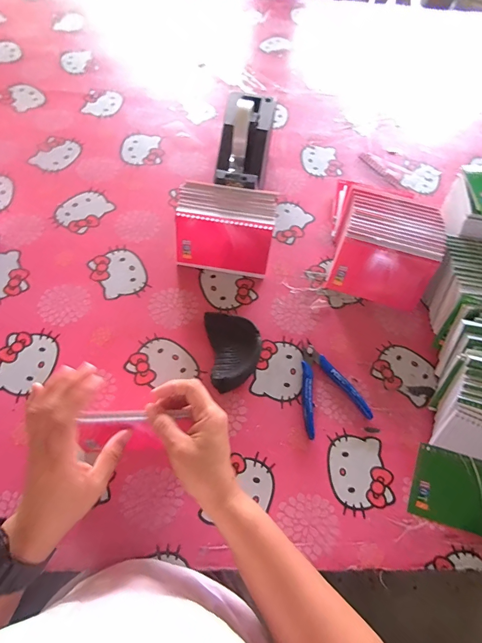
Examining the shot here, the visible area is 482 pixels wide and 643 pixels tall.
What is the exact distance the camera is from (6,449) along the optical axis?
39.0 centimetres

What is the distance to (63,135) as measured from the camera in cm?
60.0

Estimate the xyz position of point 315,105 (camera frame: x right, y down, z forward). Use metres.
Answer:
(0.150, -0.434, 0.688)

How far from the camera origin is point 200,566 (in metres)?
0.355

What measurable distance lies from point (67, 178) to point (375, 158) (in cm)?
53.9

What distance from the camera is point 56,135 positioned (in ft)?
1.963

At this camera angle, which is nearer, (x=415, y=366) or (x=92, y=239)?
(x=415, y=366)

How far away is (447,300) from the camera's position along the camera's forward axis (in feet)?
1.514

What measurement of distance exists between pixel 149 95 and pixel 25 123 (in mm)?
230

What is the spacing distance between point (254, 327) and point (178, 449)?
192 millimetres

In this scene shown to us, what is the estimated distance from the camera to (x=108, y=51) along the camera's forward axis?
720mm

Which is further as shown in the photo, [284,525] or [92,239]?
[92,239]

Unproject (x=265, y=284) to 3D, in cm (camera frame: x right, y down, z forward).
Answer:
(3.5, -5.4, 50.0)

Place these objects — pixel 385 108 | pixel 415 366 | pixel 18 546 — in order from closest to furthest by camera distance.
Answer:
pixel 18 546 → pixel 415 366 → pixel 385 108

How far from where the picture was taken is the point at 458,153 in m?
0.648

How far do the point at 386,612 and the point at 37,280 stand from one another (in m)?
1.359

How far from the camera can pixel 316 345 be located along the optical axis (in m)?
0.463

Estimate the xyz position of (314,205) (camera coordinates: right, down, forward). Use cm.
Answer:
(12.3, -19.3, 57.1)

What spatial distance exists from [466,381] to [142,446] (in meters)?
0.378

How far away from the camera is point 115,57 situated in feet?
2.337

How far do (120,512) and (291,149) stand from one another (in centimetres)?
62.2

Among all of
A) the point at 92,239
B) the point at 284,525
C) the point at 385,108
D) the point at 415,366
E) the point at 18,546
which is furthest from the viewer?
the point at 385,108

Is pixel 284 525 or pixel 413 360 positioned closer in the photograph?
pixel 284 525
